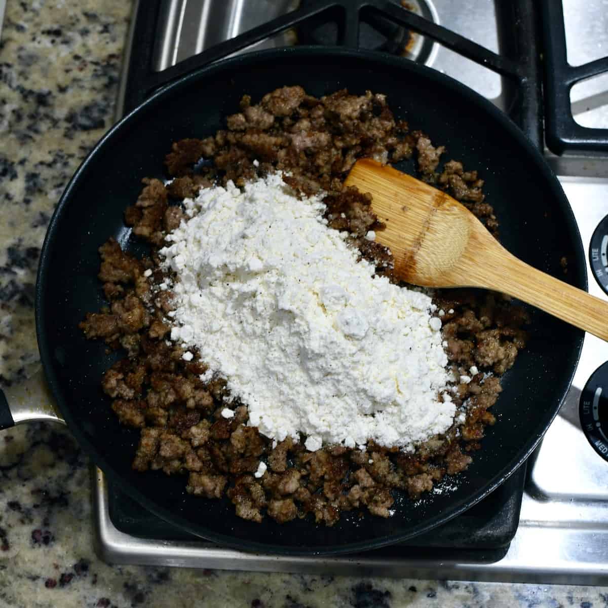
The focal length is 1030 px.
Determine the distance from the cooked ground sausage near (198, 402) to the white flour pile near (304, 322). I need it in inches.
Taking depth into account, the cooked ground sausage near (198, 402) and the white flour pile near (304, 322) are 3.2 in apart.

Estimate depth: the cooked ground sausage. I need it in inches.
The range from the camera to the cooked ground sausage is 22.3 in.

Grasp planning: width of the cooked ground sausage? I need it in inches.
Width-wise, the cooked ground sausage comes in at 9.5 in.

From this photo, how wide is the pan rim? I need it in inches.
The width of the pan rim is 11.1 in.

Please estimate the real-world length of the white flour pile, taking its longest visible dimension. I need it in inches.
The span of the white flour pile along its longest direction is 7.2 in.

